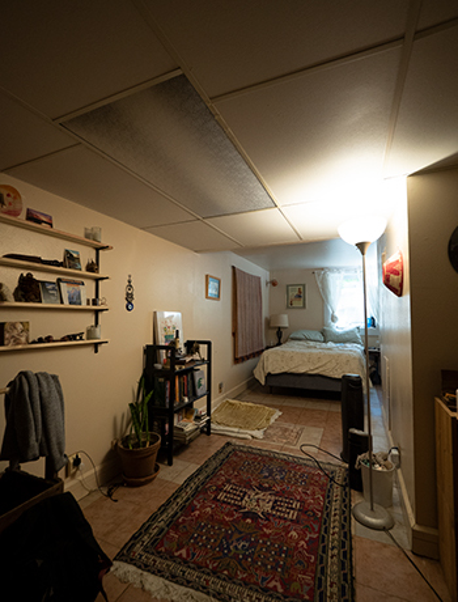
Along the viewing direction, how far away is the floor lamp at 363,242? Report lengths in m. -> 2.135 m.
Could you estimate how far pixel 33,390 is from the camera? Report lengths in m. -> 1.666 m.
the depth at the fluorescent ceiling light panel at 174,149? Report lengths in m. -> 1.698 m.
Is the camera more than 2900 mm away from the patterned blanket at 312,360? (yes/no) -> Yes.
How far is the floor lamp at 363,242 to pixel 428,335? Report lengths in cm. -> 64.9 cm.
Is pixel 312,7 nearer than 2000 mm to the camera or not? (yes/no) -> Yes.
